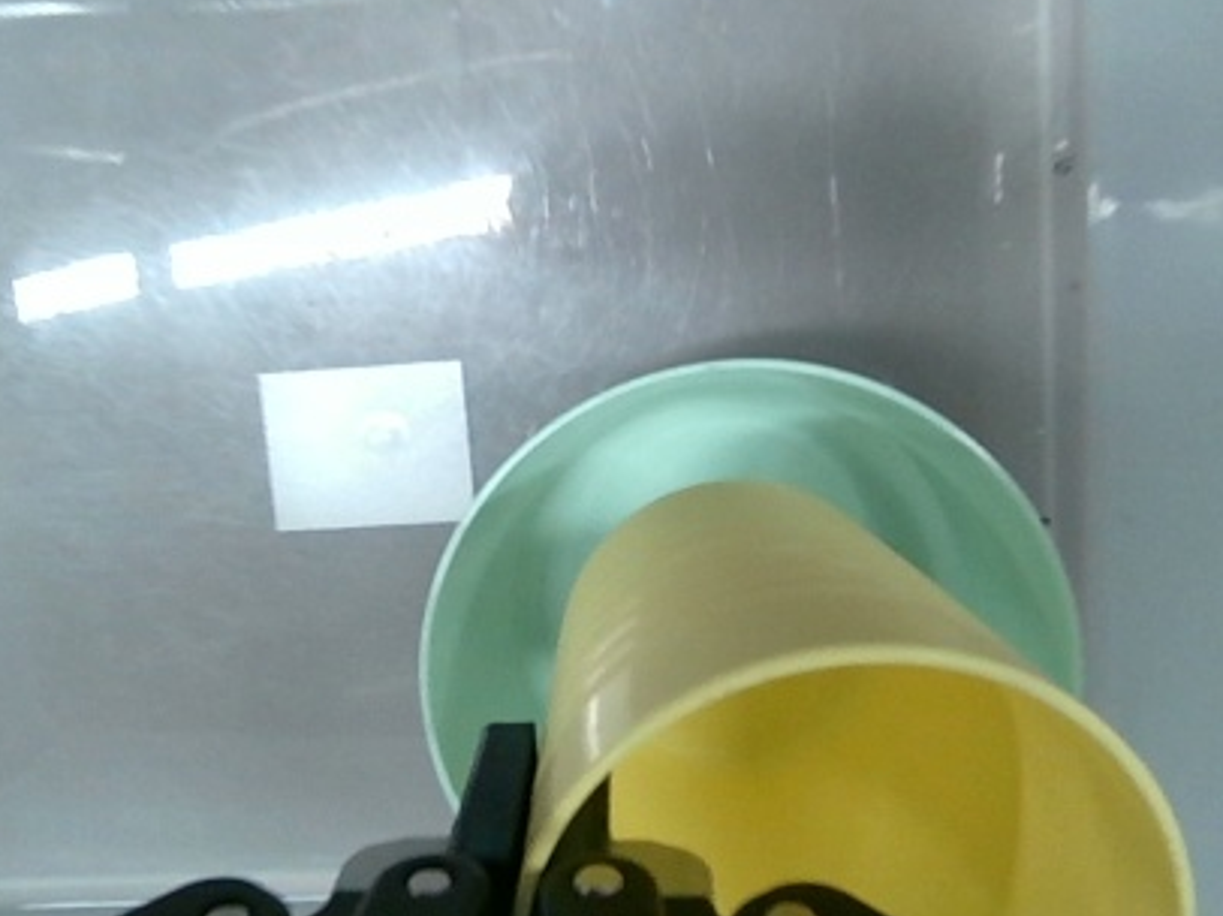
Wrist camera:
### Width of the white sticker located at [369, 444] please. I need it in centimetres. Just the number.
4.5

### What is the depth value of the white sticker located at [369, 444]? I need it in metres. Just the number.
0.257

